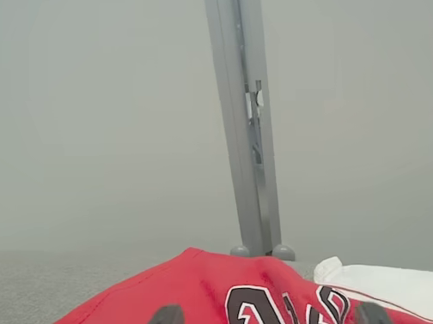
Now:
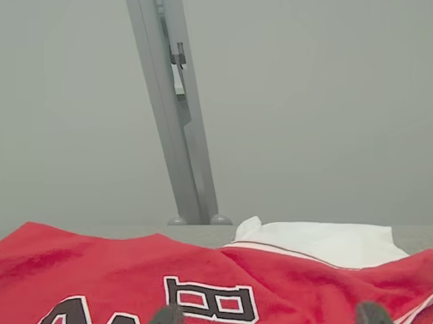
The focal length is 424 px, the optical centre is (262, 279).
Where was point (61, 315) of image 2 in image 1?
out of view
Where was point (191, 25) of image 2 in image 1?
[269, 61]
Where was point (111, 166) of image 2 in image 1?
[180, 192]
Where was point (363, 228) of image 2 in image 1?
out of view
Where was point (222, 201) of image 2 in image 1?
[285, 231]
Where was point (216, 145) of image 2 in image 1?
[284, 176]
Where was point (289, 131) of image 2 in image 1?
[360, 165]
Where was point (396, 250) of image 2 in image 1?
out of view
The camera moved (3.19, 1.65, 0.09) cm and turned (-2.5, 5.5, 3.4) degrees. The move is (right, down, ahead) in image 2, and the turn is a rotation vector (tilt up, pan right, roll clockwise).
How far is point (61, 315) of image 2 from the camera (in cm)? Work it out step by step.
Same point in image 1: out of view, so can't triangulate
Depth ~ 26.5 cm
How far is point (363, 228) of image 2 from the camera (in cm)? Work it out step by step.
Same point in image 1: out of view, so can't triangulate
Depth ~ 33.1 cm
